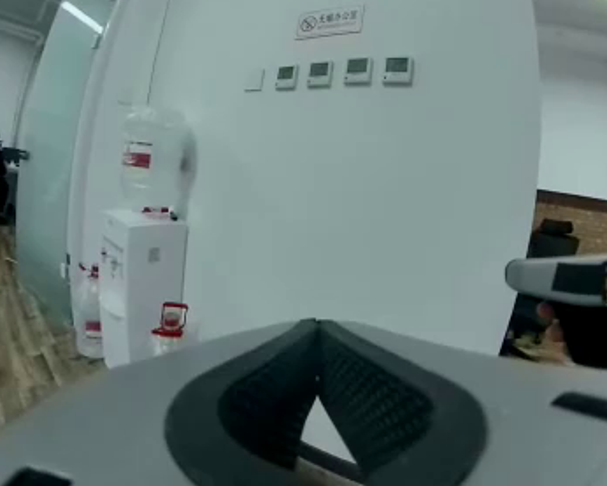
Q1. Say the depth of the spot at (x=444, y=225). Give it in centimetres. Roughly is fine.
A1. 67 cm

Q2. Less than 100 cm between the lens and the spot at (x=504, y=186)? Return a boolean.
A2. true

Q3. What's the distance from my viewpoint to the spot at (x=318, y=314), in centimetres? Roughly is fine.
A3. 89 cm

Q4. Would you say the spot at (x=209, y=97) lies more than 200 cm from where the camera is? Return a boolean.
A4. false

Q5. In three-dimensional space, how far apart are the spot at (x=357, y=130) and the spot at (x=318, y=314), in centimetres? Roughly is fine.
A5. 61 cm

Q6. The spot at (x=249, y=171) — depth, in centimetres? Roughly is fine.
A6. 95 cm

